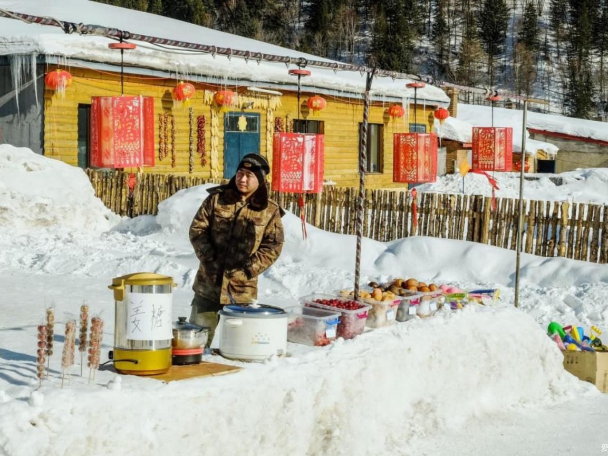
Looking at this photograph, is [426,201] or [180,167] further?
[180,167]

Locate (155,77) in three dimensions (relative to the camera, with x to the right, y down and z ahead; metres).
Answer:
(-3.20, -3.25, 18.49)

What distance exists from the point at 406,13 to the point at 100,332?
77.1 metres

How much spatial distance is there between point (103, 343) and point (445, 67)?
245 feet

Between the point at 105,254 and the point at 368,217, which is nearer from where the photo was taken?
the point at 105,254

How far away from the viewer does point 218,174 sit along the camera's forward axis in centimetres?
2049

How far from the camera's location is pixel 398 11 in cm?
7537

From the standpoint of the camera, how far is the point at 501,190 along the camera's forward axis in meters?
31.5

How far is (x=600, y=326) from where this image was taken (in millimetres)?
10580

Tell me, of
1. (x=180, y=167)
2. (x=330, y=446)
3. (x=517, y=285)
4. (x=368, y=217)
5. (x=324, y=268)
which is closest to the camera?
(x=330, y=446)

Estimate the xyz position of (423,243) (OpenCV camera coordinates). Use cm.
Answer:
(190, 24, 1366)

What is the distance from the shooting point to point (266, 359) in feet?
17.9

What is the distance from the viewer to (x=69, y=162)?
57.6ft

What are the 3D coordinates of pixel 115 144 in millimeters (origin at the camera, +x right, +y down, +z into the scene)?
(-2636, -1163, 11958)

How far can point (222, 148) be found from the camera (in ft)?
67.0

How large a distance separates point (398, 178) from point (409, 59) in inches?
2088

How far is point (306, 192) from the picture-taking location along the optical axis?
1493 cm

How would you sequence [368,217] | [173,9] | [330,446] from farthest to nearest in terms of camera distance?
1. [173,9]
2. [368,217]
3. [330,446]

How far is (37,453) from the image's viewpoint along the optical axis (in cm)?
412

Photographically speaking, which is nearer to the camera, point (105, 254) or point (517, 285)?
point (517, 285)

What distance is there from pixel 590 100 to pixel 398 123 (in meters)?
44.9

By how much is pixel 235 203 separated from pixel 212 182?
32.9ft

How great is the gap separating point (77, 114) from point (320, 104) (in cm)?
604
